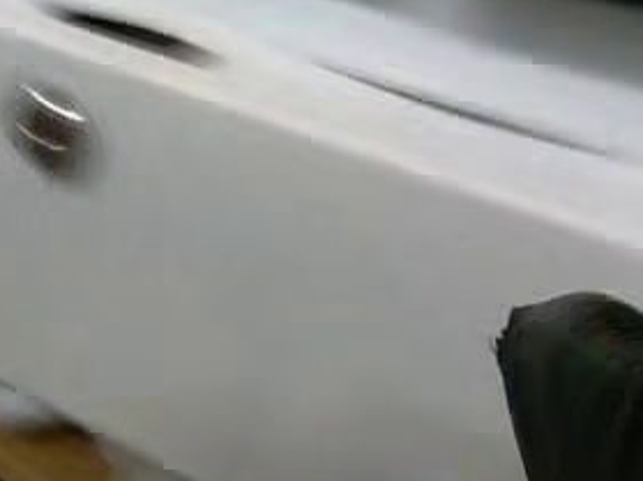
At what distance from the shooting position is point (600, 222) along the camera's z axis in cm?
16.1

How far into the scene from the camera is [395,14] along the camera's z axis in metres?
0.18

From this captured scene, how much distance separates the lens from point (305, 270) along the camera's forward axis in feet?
0.61

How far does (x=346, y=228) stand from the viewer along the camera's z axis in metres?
0.18

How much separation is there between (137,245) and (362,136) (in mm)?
61

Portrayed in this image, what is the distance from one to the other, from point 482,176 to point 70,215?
0.09 metres

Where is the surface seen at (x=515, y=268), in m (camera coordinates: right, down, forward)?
(0.032, 0.005, 0.167)

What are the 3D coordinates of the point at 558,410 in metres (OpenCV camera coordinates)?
(0.022, 0.016, 0.094)

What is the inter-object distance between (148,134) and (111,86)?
0.01 metres

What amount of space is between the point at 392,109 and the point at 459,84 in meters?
0.01

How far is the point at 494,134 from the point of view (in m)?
0.17

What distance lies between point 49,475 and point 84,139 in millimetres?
193

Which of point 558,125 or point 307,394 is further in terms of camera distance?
point 307,394

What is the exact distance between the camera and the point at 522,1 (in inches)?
6.58

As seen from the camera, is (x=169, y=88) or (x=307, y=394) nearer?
(x=169, y=88)

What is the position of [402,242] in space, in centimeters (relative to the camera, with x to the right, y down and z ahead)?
(1.4, 0.1, 17.4)

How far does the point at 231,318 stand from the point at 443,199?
5.9 centimetres

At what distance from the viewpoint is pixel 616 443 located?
8.2 centimetres

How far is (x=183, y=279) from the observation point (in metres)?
0.20

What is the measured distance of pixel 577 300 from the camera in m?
0.10
